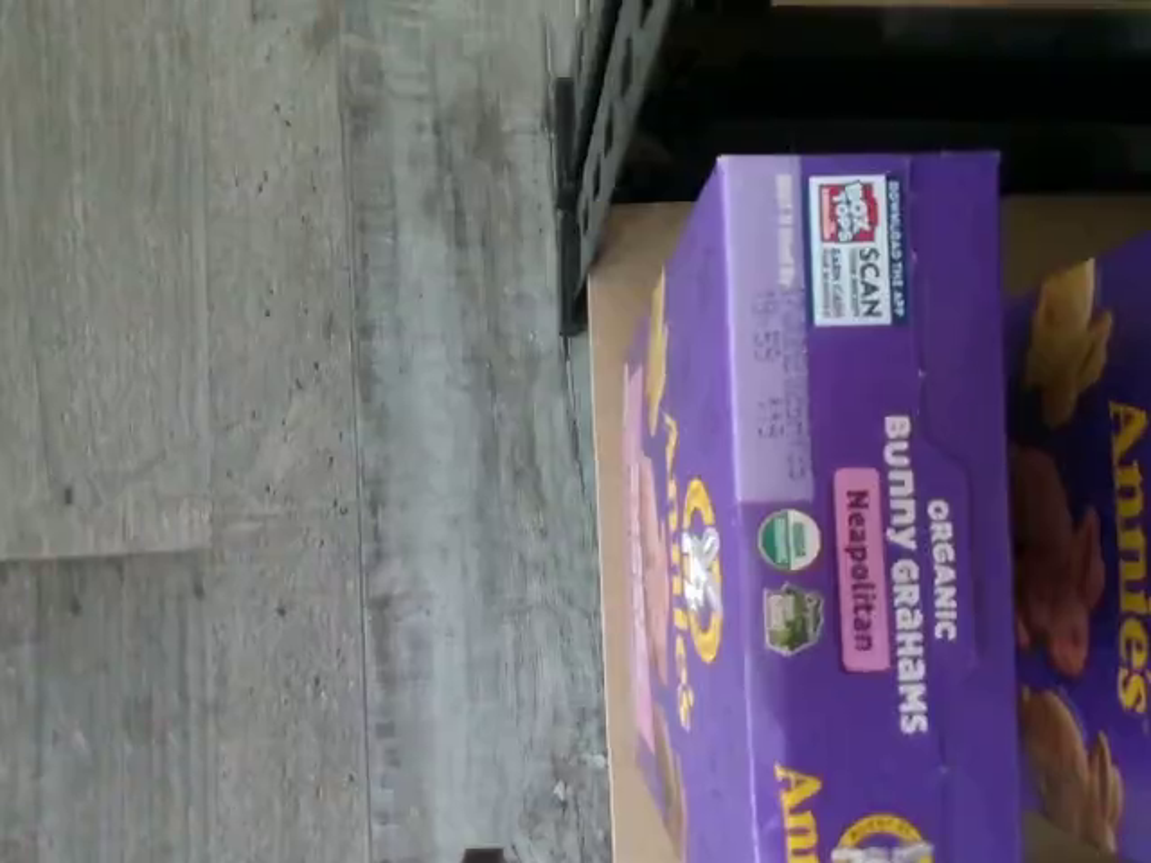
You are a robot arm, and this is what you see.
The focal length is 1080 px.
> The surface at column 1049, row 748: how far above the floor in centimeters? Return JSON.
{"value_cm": 17.8}
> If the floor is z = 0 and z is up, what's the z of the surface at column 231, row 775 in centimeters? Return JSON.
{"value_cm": 0.0}
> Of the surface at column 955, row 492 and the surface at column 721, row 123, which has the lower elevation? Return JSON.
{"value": "surface at column 721, row 123"}
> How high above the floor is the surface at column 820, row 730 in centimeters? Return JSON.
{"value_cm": 27.3}
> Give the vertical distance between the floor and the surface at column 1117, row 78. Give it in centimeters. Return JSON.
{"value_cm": 12.9}
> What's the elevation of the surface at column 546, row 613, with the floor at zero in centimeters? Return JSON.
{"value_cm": 0.0}
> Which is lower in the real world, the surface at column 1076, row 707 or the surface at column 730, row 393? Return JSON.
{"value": "surface at column 1076, row 707"}
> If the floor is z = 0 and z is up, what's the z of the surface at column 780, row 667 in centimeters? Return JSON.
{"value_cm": 27.2}
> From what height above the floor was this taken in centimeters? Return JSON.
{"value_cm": 44.1}
